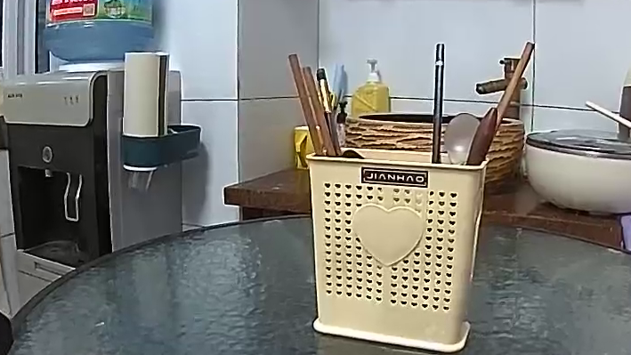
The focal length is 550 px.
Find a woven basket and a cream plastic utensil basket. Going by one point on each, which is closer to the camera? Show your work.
Woven basket: pixel (372, 132), depth ~ 104.7 cm
Cream plastic utensil basket: pixel (392, 220), depth ~ 42.9 cm
Compare the depths: 42.9 < 104.7
Closer: cream plastic utensil basket
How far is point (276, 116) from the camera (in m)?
1.33
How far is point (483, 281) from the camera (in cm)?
60.6
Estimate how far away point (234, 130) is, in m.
1.20
